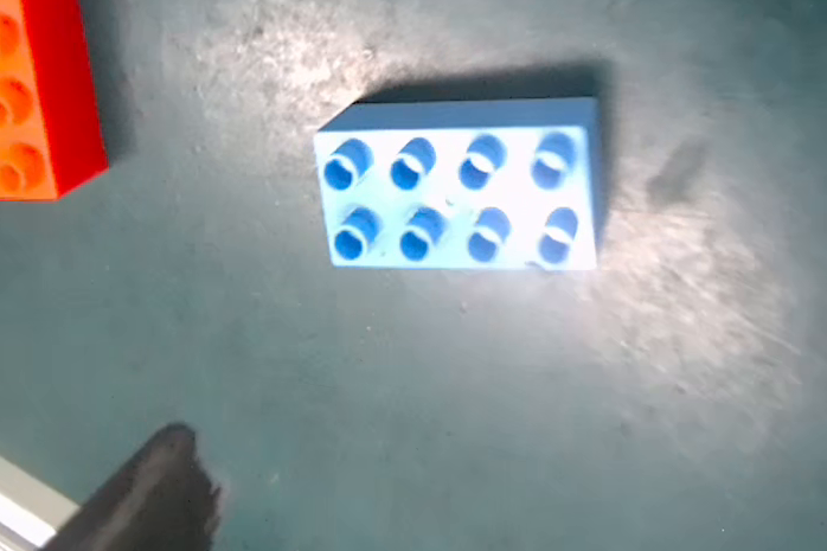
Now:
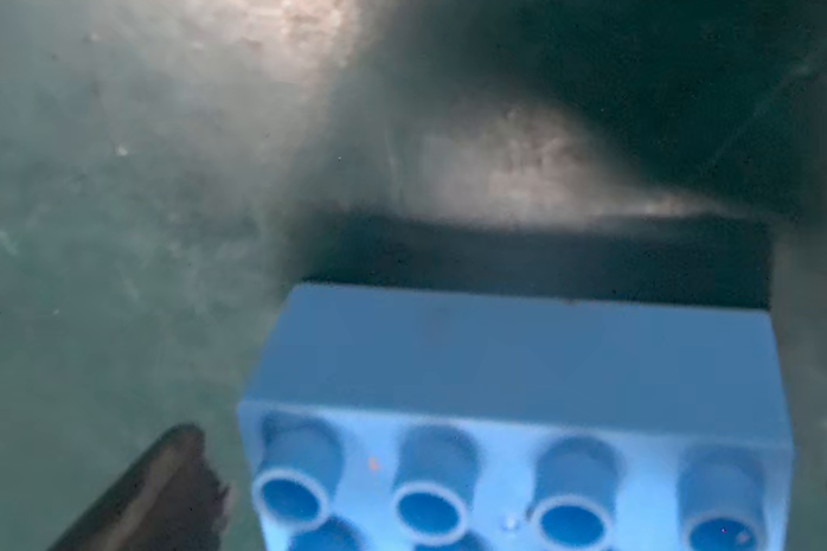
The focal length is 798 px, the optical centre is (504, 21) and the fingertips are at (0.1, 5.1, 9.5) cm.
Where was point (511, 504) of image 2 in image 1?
[449, 173]
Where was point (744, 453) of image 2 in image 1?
[566, 136]
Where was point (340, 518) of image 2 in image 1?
[363, 198]
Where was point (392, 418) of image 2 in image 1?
[393, 134]
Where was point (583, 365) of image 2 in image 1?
[487, 110]
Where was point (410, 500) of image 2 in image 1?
[396, 167]
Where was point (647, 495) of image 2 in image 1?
[517, 162]
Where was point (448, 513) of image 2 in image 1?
[415, 175]
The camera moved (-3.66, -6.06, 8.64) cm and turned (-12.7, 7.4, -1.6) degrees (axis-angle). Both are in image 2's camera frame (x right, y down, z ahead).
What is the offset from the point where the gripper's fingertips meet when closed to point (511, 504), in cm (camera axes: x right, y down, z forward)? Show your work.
In image 1: (449, 173)
Lens distortion: small
Corrected for the turn = (449, 173) rotated by (12.7, -7.4, 1.6) degrees = (344, -8)
Shift in y = -8 − 504 = -512 px
Pixels from centre = -8 − 21 = -29 px
Depth = (focal length × move down − pixels from centre × move ahead) ÷ shift = (798 × (-6.06) − (-29) × 8.64) ÷ (-512) = (-4835.88 − (-250.56)) ÷ (-512) = -4585.32 ÷ (-512) = 9.0 cm
Right of the camera ≈ 0.1 cm
Down from the camera ≈ 5.1 cm
Offset = (right, down, depth) − fingertips = (0.1, 5.1, 9.0) − (0.1, 5.1, 9.5) = (0.0, 0.0, -0.5) cm
Would the fingertips close on that exact spot? yes
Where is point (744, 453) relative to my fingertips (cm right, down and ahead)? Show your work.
In image 1: (566, 136)
Lens distortion: small
Corrected for the turn = (566, 136) rotated by (12.7, -7.4, 1.6) degrees = (462, -42)
Shift in y = -42 − 453 = -495 px
Pixels from centre = -42 − 21 = -63 px
Depth = (focal length × move down − pixels from centre × move ahead) ÷ shift = (798 × (-6.06) − (-63) × 8.64) ÷ (-495) = (-4835.88 − (-544.32)) ÷ (-495) = -4291.56 ÷ (-495) = 8.7 cm
Right of the camera ≈ 2.6 cm
Down from the camera ≈ 4.4 cm
Offset = (right, down, depth) − fingertips = (2.6, 4.4, 8.7) − (0.1, 5.1, 9.5) = (2.5, -0.7, -0.8) cm
Would the fingertips close on that exact spot? maybe
